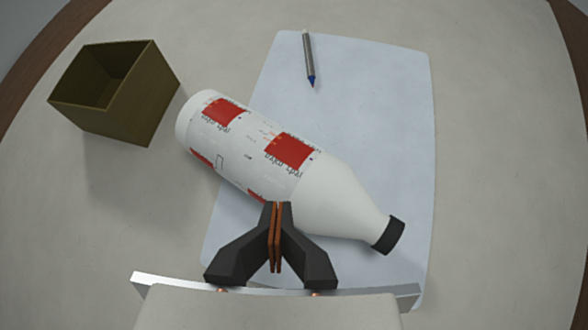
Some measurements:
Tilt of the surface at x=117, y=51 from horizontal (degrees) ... 90
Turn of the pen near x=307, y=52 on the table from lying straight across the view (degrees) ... 86
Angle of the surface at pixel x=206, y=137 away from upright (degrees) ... 58
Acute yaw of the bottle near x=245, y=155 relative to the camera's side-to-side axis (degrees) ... 34
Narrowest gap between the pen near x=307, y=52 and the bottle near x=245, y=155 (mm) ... 76
